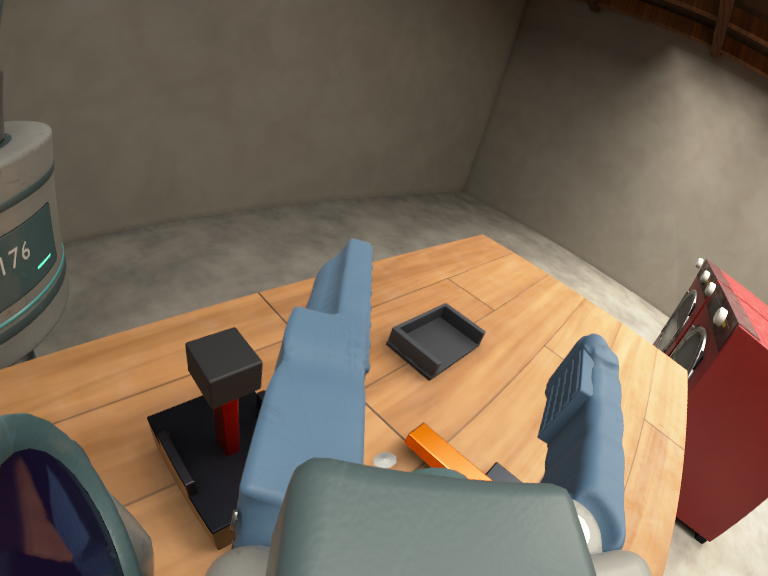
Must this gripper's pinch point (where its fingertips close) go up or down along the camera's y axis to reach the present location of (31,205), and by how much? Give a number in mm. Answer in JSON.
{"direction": "up", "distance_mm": 97}

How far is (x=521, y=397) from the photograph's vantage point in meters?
0.510

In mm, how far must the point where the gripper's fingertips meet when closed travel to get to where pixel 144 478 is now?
306

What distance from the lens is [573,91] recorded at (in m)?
3.368

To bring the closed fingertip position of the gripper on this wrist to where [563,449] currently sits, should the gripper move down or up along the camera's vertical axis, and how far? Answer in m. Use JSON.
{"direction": "down", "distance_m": 0.056}

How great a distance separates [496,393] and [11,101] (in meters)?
2.333

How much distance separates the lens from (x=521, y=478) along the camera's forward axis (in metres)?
0.386

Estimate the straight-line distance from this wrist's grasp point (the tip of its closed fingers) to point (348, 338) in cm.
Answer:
6.5

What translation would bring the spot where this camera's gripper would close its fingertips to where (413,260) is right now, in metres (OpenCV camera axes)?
(0.071, -0.055, 0.639)

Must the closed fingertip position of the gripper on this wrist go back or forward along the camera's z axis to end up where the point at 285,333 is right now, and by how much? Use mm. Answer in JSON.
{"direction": "back", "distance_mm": 68}

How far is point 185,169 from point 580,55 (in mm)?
4022

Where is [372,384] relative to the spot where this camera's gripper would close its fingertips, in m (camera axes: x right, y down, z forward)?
(-0.006, 0.126, 0.313)

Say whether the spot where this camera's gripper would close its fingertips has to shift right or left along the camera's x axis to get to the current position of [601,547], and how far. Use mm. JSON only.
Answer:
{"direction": "right", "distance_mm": 58}

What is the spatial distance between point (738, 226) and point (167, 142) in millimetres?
4862

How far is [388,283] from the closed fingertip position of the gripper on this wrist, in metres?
0.532

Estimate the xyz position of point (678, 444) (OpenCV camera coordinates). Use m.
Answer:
(0.528, 0.281, 0.484)

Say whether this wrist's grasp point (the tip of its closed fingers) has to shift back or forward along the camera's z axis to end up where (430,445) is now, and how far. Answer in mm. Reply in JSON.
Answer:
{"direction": "forward", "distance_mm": 216}

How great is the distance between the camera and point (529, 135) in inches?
152.68

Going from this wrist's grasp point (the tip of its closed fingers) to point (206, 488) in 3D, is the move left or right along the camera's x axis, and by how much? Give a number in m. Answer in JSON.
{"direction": "left", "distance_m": 0.132}

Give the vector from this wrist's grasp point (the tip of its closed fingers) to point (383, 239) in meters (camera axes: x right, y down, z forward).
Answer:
(0.005, -0.355, 2.603)
